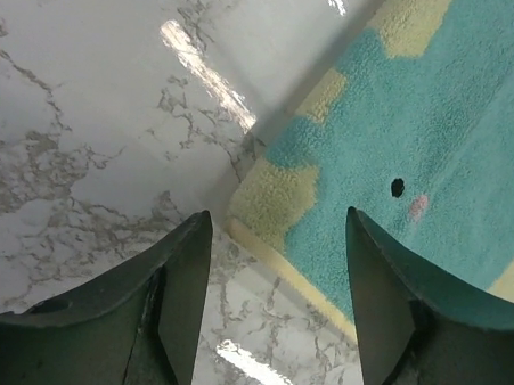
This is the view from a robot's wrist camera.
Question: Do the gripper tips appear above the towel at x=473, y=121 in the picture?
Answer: no

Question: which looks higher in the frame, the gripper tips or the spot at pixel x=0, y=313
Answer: the gripper tips

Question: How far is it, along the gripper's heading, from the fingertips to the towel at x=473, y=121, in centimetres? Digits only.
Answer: 6.5

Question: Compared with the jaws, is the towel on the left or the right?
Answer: right

